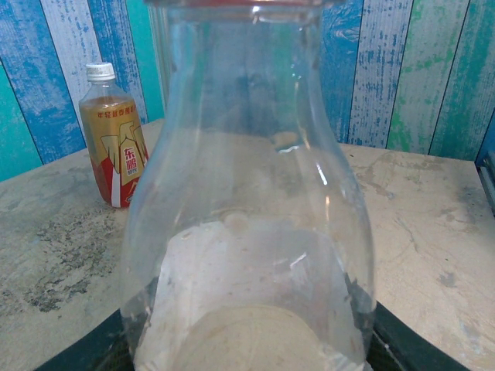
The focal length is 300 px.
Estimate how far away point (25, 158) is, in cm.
54.0
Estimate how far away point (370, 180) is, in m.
0.471
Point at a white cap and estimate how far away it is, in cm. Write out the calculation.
Position in the image: (97, 71)
Opposite edges: (87, 73), (113, 70)
Size in the image = sqrt((113 - 87)**2 + (73 - 70)**2) = 26 px
True size ~ 2.9 cm
Distance from the camera = focal length * true size / size in the image = 300 * 2.9 / 26 = 33.5 cm
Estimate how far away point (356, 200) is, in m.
0.411
